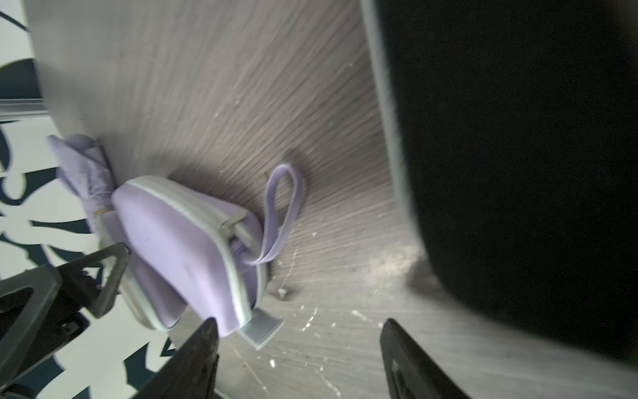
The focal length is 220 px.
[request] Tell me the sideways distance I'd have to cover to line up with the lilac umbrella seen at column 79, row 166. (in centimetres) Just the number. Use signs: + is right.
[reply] -34.4
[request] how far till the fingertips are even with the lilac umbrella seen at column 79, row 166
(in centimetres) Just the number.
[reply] 25.5
